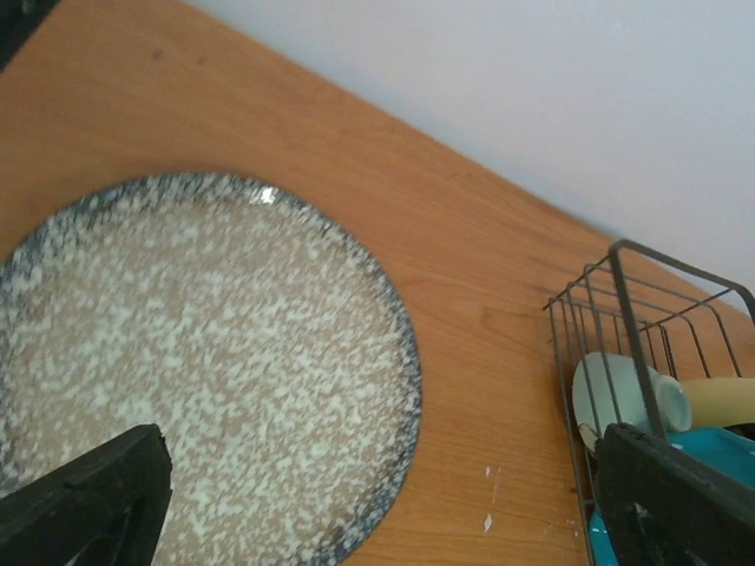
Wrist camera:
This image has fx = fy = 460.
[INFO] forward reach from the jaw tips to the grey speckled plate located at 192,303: 19.6 cm.
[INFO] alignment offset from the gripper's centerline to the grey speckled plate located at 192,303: Left: 12.2 cm / down: 6.6 cm.
